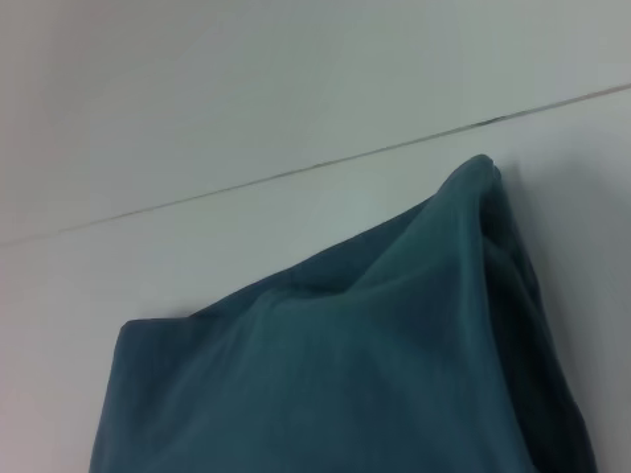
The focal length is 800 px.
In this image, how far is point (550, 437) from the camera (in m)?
0.30

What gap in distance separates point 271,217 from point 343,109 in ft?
0.26

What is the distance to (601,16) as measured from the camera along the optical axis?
1.311 ft

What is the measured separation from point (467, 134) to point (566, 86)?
56 millimetres

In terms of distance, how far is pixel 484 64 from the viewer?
0.43m

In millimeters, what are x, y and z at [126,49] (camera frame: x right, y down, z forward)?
(-161, -160, 691)

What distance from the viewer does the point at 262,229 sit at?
490mm

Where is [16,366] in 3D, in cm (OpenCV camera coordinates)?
(-21.4, 9.3, 59.4)

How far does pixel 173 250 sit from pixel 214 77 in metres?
0.14

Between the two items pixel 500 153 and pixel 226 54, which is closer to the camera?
pixel 500 153

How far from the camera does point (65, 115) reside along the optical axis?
2.320 ft

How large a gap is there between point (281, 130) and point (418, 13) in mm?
114

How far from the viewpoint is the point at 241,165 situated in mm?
529

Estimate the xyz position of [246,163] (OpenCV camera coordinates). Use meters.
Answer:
(-0.045, -0.048, 0.527)

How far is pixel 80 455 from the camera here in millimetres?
507

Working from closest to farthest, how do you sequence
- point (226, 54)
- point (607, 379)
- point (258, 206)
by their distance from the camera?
point (607, 379)
point (258, 206)
point (226, 54)

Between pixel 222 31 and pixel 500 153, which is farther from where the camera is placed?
pixel 222 31

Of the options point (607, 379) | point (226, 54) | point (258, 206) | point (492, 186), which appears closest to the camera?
point (607, 379)

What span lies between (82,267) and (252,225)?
16.2 centimetres

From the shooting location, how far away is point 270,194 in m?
0.50

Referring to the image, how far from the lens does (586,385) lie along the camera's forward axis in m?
0.33

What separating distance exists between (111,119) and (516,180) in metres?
0.38

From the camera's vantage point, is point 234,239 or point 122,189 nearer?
point 234,239
